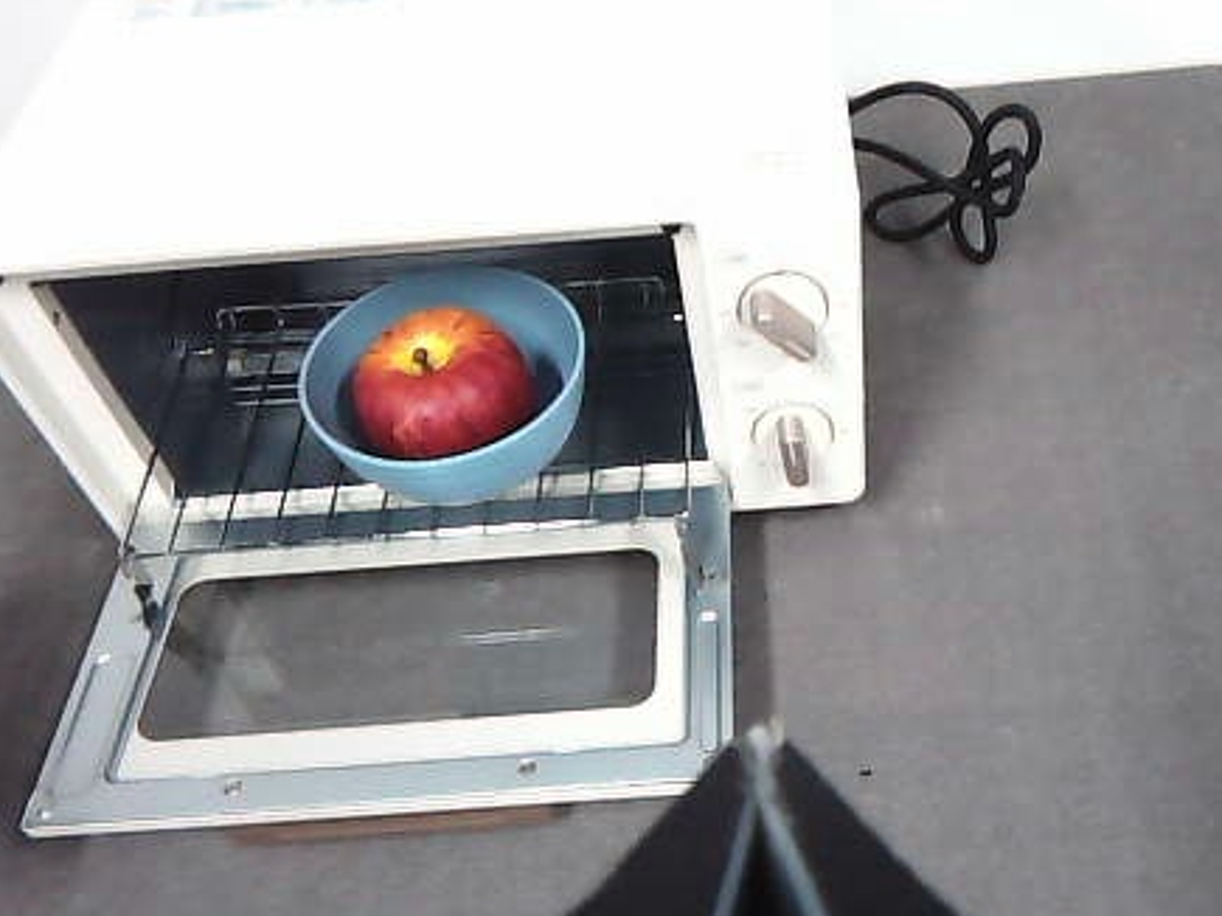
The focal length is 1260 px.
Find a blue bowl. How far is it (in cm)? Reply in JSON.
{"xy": [526, 307], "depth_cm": 55.8}
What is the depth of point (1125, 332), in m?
0.72
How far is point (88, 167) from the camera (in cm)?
51.8
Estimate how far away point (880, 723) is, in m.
0.57
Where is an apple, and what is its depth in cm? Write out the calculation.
Position in the image: (445, 386)
Edges: (353, 410), (521, 354)
Apparent size = sqrt((521 - 353)^2 + (410 - 354)^2) = 177 px
Actual size ≈ 7.3 cm
Distance from the camera = focal length * actual size / apparent size = 1260 * 7.3 / 177 = 52.0 cm
